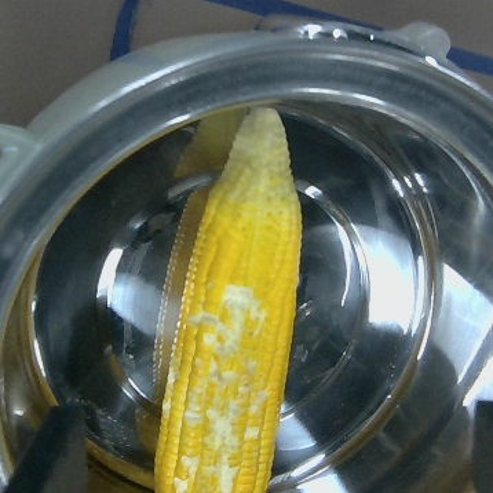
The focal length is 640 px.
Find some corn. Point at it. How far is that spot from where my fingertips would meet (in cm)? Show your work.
Where the fingertips would meet: pixel (273, 418), depth ~ 16.0 cm
Corn: pixel (227, 369), depth ~ 25.3 cm
Ahead = object depth - fingertip depth = 25.3 - 16.0 = 9.3 cm
Right of the fingertips ~ -1.1 cm
Down from the fingertips ~ 1.4 cm
Total distance = sqrt(ahead**2 + right**2 + down**2) = sqrt(9.3**2 + (-1.1)**2 + 1.4**2) = 9.5 cm
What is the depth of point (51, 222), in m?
0.196
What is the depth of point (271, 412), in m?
0.265
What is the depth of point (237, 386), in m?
0.255
